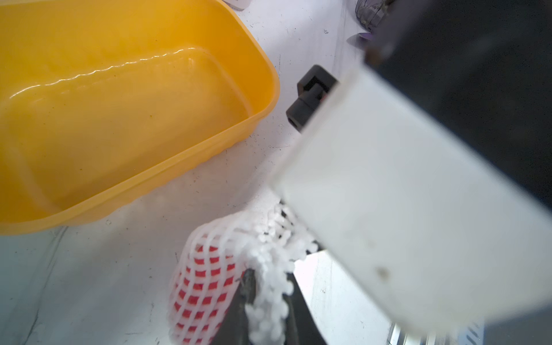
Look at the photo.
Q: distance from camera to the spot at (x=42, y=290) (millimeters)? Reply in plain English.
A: Roughly 145 millimetres from the viewpoint.
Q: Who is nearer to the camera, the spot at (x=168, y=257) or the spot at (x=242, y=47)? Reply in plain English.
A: That's the spot at (x=168, y=257).
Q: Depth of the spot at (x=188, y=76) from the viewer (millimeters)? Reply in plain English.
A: Its depth is about 240 millimetres.
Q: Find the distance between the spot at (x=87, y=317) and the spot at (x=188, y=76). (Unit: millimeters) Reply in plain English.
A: That's roughly 237 millimetres.
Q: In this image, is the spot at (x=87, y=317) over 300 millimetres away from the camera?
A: nope
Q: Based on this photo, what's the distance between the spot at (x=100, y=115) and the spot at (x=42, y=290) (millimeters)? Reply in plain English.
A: approx 144 millimetres
